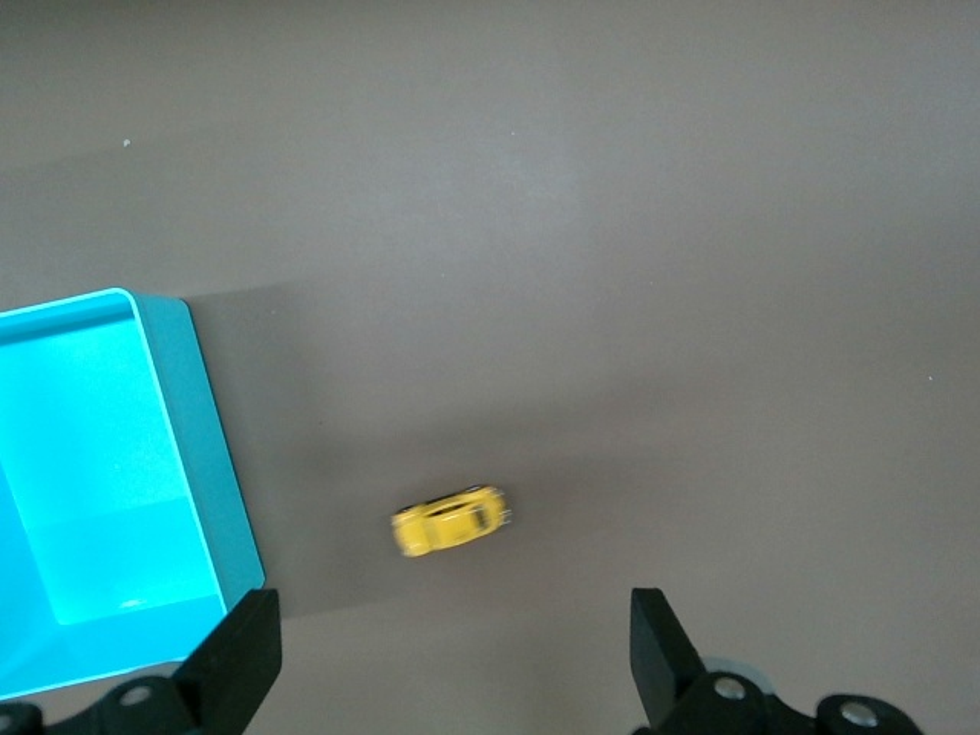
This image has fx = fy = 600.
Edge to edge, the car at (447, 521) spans 2 in.
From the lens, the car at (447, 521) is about 22 in away.
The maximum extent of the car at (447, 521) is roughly 4 in.
